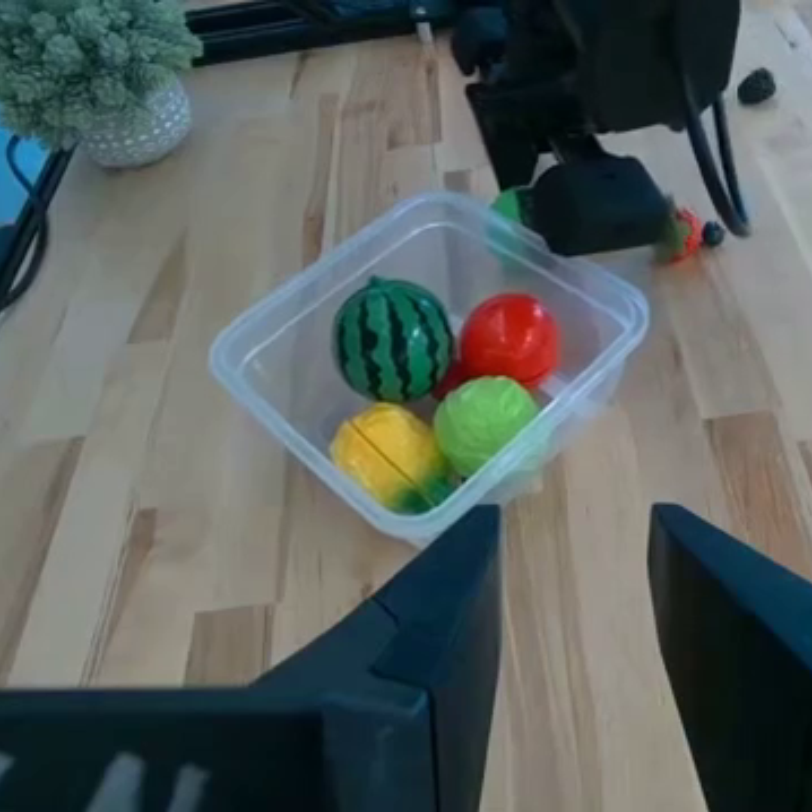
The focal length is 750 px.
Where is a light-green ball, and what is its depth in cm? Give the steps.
Pixel: (489, 419)
Edges: (442, 451), (519, 385)
Size in the image = sqrt((519 - 442)^2 + (451 - 385)^2) = 101 px
Actual size ≈ 4.9 cm
Distance = focal length * actual size / size in the image = 750 * 4.9 / 101 = 36.4 cm
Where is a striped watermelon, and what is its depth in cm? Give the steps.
Pixel: (392, 335)
Edges: (384, 402), (401, 281)
Size in the image = sqrt((401 - 384)^2 + (402 - 281)^2) = 122 px
Actual size ≈ 6.3 cm
Distance = focal length * actual size / size in the image = 750 * 6.3 / 122 = 38.7 cm
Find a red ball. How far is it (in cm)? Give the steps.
Pixel: (507, 335)
Edges: (463, 329), (556, 347)
Size in the image = sqrt((556 - 463)^2 + (347 - 329)^2) = 95 px
Actual size ≈ 5.0 cm
Distance = focal length * actual size / size in the image = 750 * 5.0 / 95 = 39.5 cm
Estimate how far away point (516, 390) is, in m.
0.36
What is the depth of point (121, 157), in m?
0.60
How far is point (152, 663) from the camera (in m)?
0.35
